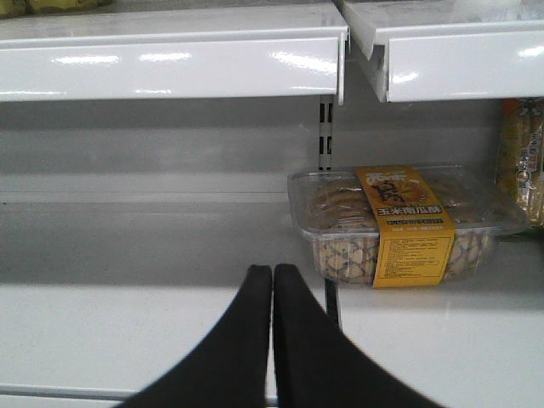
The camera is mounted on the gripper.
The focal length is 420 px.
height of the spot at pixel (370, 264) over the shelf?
4.1cm.
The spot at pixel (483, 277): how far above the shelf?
0.0cm.
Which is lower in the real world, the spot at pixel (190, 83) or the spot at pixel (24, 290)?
The spot at pixel (24, 290).
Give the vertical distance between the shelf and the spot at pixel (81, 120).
13.7cm.
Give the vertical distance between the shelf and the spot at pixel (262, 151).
8.3cm.
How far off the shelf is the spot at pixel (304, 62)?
27.4cm.
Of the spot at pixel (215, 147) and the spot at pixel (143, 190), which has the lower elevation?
The spot at pixel (143, 190).
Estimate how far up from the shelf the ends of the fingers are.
23.4cm.
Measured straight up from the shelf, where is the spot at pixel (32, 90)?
26.6cm.
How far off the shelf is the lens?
31.6cm.
